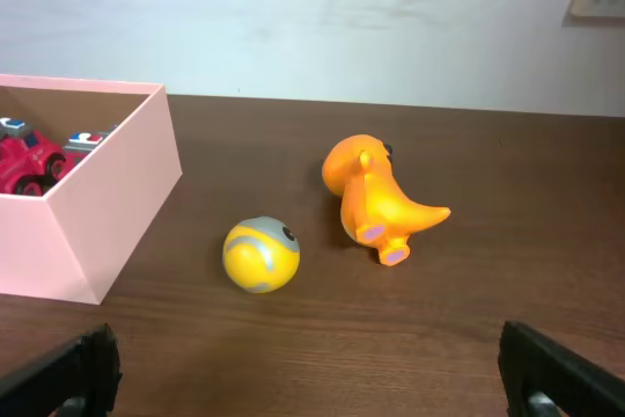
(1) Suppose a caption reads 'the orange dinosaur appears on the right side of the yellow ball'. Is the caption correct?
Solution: Yes
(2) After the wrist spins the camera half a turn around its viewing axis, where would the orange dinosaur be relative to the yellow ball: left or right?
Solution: Left
